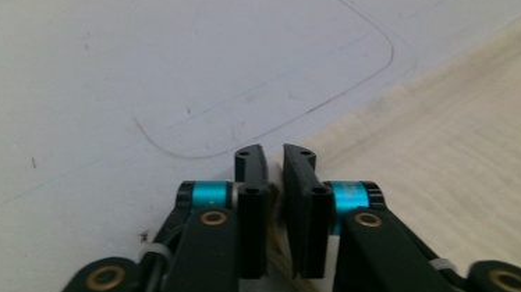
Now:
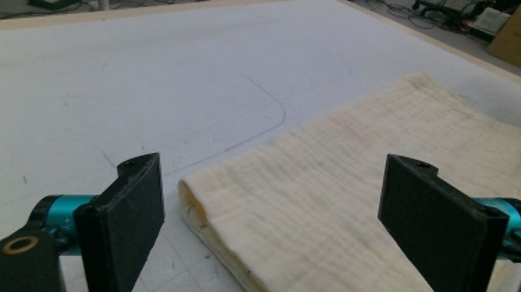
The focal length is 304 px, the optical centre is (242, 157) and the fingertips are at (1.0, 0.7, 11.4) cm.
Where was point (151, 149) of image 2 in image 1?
[201, 112]
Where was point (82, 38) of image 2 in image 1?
out of view
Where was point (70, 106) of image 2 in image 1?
[92, 50]
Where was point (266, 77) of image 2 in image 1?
out of view
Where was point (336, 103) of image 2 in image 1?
[473, 30]
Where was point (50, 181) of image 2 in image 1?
[66, 165]
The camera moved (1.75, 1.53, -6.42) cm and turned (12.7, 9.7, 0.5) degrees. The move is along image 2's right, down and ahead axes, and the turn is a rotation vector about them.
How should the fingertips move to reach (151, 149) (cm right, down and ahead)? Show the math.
Same point in image 1: (201, 112)
Lens distortion: small
Without the rotation = (201, 112) rotated by (-12.7, -9.7, -0.5) degrees = (147, 180)
Parallax in y = 180 - 149 = 31 px
Pixels from centre = 180 - 157 = 23 px
Depth = (focal length * move down - pixels from centre * move ahead) / parallax = (304 * 1.53 - 23 * (-6.42)) / 31 = (465.12 - (-147.66)) / 31 = 612.78 / 31 = 19.8 cm
Right of the camera = (x - centre x) * depth / focal length = (151 - 242) * 19.8 / 304 = -5.9 cm
Down from the camera = (y - centre y) * depth / focal length = (149 - 157) * 19.8 / 304 = -0.5 cm
Offset = (right, down, depth) - fingertips = (-5.9, -0.5, 19.8) - (1.0, 0.7, 11.4) = (-6.9, -1.2, 8.4) cm
Between the fingers? no
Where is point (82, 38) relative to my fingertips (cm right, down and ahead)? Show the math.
Same point in image 1: out of view, so can't triangulate
Depth ~ 28.8 cm
Right of the camera ~ -15.3 cm
Down from the camera ~ -11.4 cm
Offset = (right, down, depth) - fingertips = (-15.3, -11.4, 28.8) - (1.0, 0.7, 11.4) = (-16.3, -12.1, 17.4) cm
Between the fingers? no
